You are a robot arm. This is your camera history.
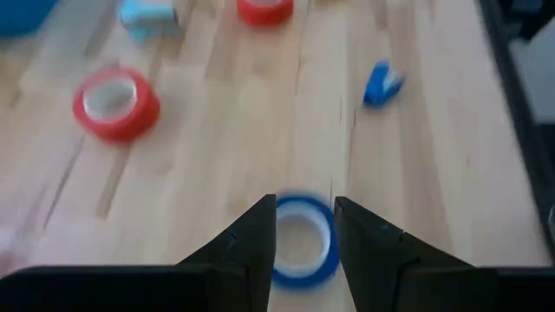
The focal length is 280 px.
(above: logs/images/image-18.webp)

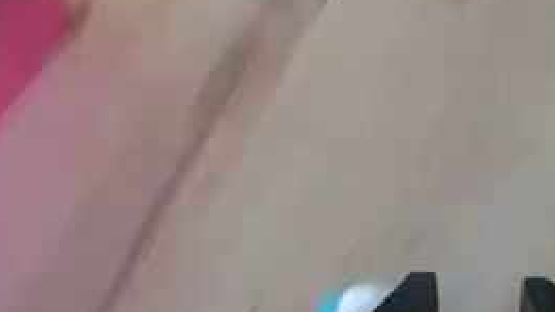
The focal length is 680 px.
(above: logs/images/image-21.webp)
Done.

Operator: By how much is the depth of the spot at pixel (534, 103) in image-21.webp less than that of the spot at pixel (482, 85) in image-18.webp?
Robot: 7.3 cm
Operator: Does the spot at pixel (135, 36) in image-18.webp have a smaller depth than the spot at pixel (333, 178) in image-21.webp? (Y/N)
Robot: N
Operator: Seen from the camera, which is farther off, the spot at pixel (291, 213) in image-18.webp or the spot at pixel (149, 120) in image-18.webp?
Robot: the spot at pixel (149, 120) in image-18.webp
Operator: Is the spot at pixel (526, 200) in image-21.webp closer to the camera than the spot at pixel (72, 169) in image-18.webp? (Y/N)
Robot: Y
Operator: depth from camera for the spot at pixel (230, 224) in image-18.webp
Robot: 20.6 cm
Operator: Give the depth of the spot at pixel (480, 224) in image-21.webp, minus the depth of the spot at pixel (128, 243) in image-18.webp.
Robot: -3.2 cm
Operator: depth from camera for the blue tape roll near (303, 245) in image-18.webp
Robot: 19.7 cm
